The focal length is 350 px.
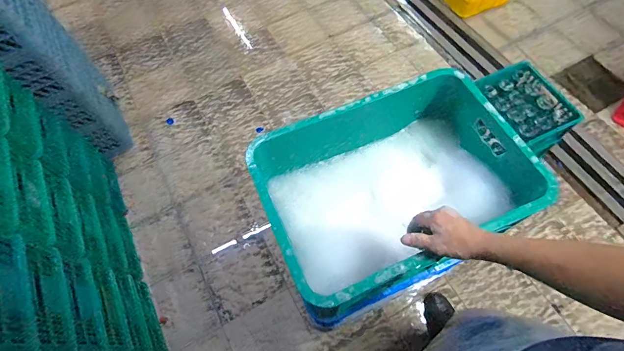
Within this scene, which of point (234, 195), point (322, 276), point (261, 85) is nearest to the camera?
point (322, 276)

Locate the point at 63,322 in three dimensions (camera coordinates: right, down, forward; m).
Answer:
(-0.641, 0.378, 0.889)

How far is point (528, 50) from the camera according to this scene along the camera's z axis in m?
2.02

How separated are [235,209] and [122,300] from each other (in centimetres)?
57.4

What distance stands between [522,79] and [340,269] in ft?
3.95

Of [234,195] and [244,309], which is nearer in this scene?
[244,309]

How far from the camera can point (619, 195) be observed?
5.414 ft

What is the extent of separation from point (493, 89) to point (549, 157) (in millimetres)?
586

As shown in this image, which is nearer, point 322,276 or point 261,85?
point 322,276

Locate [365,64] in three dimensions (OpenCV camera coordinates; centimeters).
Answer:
(31.3, -65.4, 203.3)

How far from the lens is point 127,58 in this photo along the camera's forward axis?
7.129ft

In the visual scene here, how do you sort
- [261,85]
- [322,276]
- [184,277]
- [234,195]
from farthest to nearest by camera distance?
1. [261,85]
2. [234,195]
3. [184,277]
4. [322,276]

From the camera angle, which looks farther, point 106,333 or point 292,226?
point 106,333

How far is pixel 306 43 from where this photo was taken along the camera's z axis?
2.14 meters

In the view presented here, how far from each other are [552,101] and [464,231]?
114.9cm

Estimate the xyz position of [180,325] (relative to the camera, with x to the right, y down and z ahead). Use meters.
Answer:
(-0.518, 0.590, 1.360)

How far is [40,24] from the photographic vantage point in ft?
4.62

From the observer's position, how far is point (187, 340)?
1326mm

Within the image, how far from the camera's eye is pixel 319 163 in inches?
33.90

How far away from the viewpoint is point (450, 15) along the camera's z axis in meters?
2.19

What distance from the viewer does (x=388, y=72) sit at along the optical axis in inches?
78.23

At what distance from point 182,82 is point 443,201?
68.45 inches

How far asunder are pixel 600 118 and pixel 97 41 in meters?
3.00
